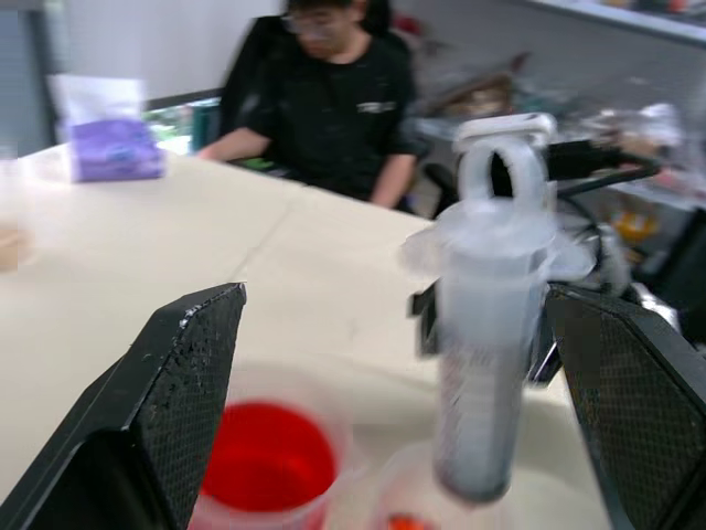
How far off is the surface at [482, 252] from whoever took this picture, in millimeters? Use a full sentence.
In this image, the depth of the surface at [482, 252] is roughly 163 mm.
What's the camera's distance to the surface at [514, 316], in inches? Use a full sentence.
The distance between the lens and the surface at [514, 316] is 6.7 in.
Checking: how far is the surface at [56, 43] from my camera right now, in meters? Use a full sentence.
Seen from the camera, the surface at [56, 43] lies at a depth of 0.835 m.
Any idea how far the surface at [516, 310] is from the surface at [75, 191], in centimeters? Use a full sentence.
Measured in 3D, the distance from the surface at [516, 310] to the surface at [75, 191] is 61.3 cm.
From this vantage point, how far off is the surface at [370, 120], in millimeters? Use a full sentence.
The distance between the lens and the surface at [370, 120] is 1104 mm.
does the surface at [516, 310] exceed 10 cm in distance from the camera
yep
